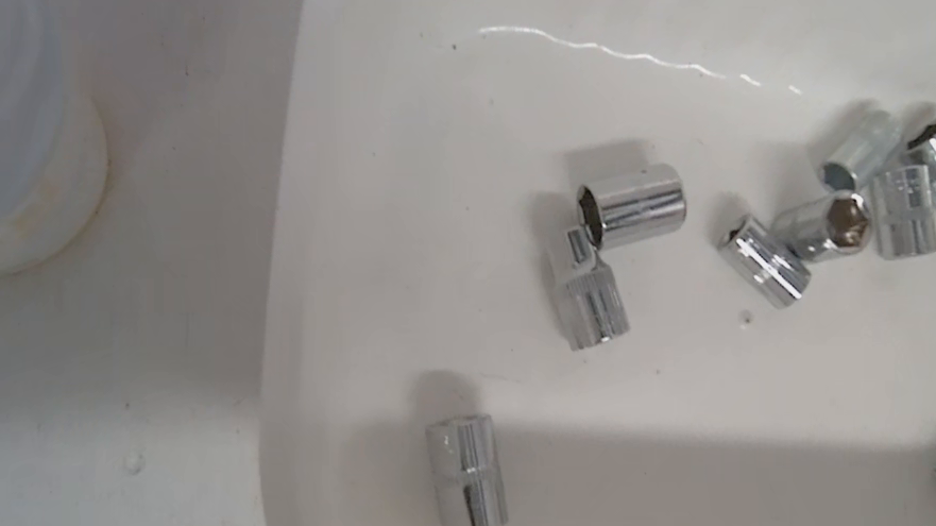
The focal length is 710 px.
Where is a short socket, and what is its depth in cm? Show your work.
Location: (631, 205)
Opposite edges: (583, 222), (683, 191)
Apparent size = sqrt((683 - 583)^2 + (222 - 191)^2) = 105 px
Physical size ≈ 3.0 cm
Depth = focal length * physical size / apparent size = 710 * 3.0 / 105 = 20.3 cm
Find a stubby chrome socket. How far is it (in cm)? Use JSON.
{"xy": [461, 440], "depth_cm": 18.9}
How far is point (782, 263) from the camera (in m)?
0.215
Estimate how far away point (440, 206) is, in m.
0.194
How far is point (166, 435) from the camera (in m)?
0.174
